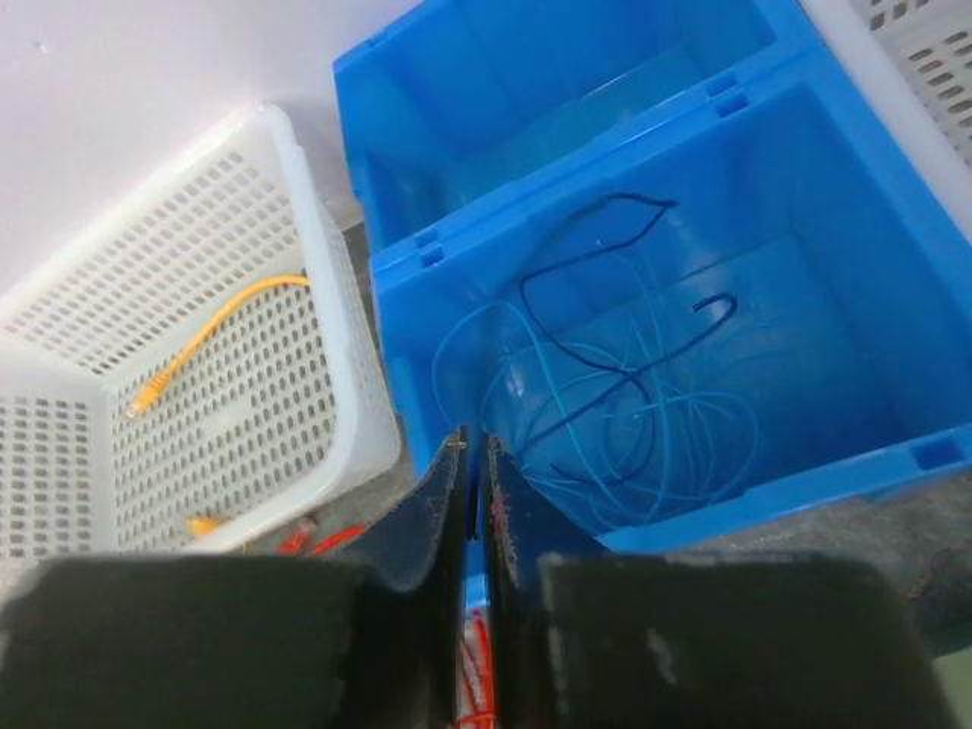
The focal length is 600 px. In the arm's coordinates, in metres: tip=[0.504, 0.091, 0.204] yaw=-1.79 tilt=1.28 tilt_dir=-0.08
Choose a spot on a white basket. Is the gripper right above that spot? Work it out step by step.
White basket: at (275, 418)
Spot straight below the gripper: (635, 524)
Gap right in the image ≈ -0.243 m
Gap up in the image ≈ 0.087 m
Image right, in the arm's axes = (cos(yaw), sin(yaw)) = (cos(-1.79), sin(-1.79)) = (-0.217, -0.976)
Image up, in the arm's axes = (-sin(yaw), cos(yaw)) = (0.976, -0.217)
Move = gap right × image right + gap up × image up = -0.243 × (-0.217, -0.976) + 0.087 × (0.976, -0.217) = (0.138, 0.218) m
Target = tip + move = (0.504, 0.091) + (0.138, 0.218) = (0.642, 0.309) m
Distance to move = √(0.138² + 0.218²) = 0.258 m
Lined up (within 0.02 m)? 0.258 ≥ 0.02, so no
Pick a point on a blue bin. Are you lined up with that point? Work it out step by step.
Blue bin: at (801, 269)
Spot straight below the gripper: (635, 524)
Gap right in the image ≈ 0.099 m
Gap up in the image ≈ 0.118 m
Image right, in the arm's axes = (cos(yaw), sin(yaw)) = (cos(-1.79), sin(-1.79)) = (-0.217, -0.976)
Image up, in the arm's axes = (-sin(yaw), cos(yaw)) = (0.976, -0.217)
Move = gap right × image right + gap up × image up = 0.099 × (-0.217, -0.976) + 0.118 × (0.976, -0.217) = (0.094, -0.122) m
Target = tip + move = (0.504, 0.091) + (0.094, -0.122) = (0.598, -0.031) m
Distance to move = √(0.094² + (-0.122)²) = 0.154 m
Lined up (within 0.02 m)? 0.154 ≥ 0.02, so no
